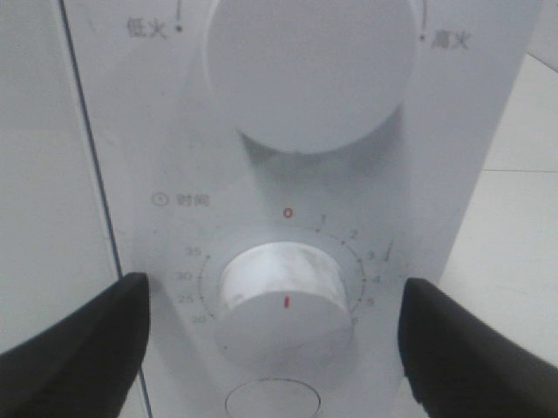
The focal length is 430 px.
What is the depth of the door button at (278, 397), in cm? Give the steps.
Physical span ~ 3.3 cm
Edge pixels: (227, 397), (319, 397)
Span in pixels = 319 - 227 = 92 px
Distance = focal length * physical span / span in pixels = 430 * 3.3 / 92 = 15.4 cm
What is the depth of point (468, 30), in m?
0.09
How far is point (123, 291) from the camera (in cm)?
9.9
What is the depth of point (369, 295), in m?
0.13
